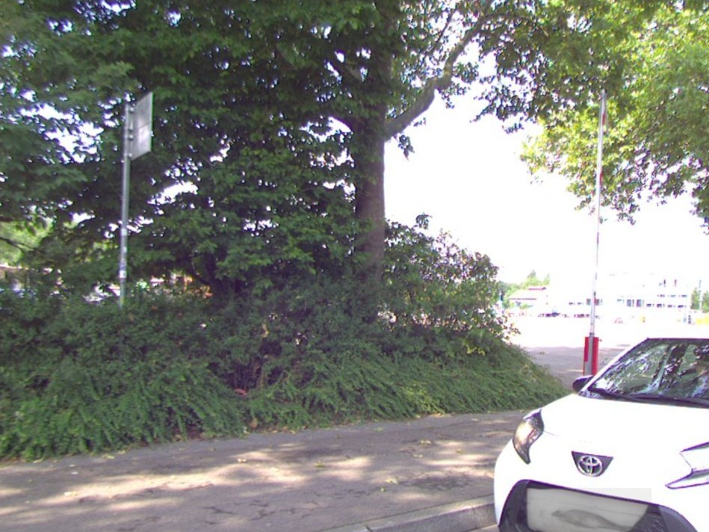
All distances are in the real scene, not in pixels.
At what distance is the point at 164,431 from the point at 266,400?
4.46 ft

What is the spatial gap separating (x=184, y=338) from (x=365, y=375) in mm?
2299

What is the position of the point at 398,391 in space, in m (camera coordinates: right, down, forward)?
(0.56, 1.54, 9.35)

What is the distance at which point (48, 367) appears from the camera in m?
6.93

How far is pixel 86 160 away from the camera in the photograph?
795 cm

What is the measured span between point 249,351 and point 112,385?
2084 millimetres

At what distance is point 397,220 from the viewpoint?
11103mm

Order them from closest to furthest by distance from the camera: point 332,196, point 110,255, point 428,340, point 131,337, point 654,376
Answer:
1. point 654,376
2. point 131,337
3. point 110,255
4. point 332,196
5. point 428,340

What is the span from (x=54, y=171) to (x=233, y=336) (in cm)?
254

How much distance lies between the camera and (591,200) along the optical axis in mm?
28956

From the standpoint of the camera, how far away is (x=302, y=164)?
10504 mm

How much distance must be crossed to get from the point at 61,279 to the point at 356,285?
3966mm

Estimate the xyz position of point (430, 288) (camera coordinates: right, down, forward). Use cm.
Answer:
(107, 30, 1045)

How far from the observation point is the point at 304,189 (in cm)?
933

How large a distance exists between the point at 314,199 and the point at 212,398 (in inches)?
116

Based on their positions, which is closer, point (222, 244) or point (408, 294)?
point (222, 244)

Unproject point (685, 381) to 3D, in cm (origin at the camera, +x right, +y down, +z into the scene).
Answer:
(271, 91, 601)

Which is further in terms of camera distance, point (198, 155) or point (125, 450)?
point (198, 155)

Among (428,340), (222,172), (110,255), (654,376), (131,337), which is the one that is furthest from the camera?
(428,340)

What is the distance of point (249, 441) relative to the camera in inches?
296

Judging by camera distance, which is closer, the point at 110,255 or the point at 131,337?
the point at 131,337

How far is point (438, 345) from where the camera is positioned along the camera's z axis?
1057 centimetres

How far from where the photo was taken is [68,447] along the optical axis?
6572 millimetres
